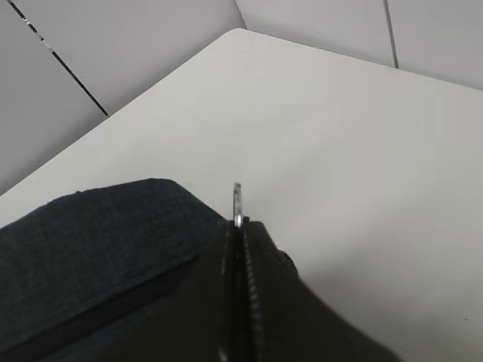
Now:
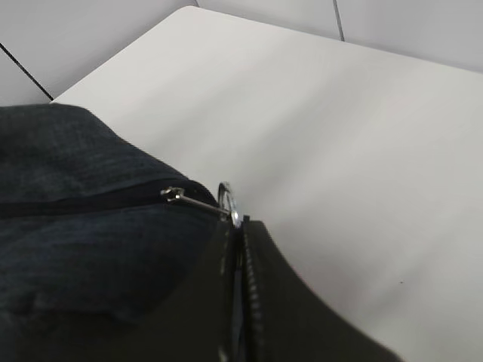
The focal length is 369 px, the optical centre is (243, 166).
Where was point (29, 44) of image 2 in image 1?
[91, 65]
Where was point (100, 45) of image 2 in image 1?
[154, 66]
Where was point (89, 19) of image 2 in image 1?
[145, 42]
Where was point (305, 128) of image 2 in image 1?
[360, 156]
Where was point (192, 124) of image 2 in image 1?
[245, 146]
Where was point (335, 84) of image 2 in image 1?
[390, 112]
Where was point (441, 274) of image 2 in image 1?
out of view
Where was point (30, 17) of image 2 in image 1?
[93, 40]
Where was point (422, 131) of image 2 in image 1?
out of view
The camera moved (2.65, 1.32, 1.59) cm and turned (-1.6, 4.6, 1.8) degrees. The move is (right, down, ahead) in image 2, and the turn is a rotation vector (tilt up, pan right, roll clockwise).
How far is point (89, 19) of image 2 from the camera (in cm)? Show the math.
Same point in image 1: (145, 42)
Lens distortion: small
Corrected for the turn = (145, 42) rotated by (1.6, -4.6, -1.8) degrees = (107, 31)
Disparity in x = 107 - 89 = 18 px
Pixels from centre = 107 - 243 = -136 px
Depth = (focal length * move right - pixels from centre * move ahead) / disparity = (369 * 2.65 - (-136) * 1.59) / 18 = (977.85 - (-216.24)) / 18 = 1194.09 / 18 = 66.3 cm
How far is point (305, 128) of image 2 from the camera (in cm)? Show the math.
Same point in image 1: (360, 156)
Lens distortion: small
Corrected for the turn = (360, 156) rotated by (1.6, -4.6, -1.8) degrees = (328, 143)
Disparity in x = 328 - 305 = 23 px
Pixels from centre = 328 - 243 = 85 px
Depth = (focal length * move right - pixels from centre * move ahead) / disparity = (369 * 2.65 - 85 * 1.59) / 23 = (977.85 - 135.15) / 23 = 842.7 / 23 = 36.6 cm
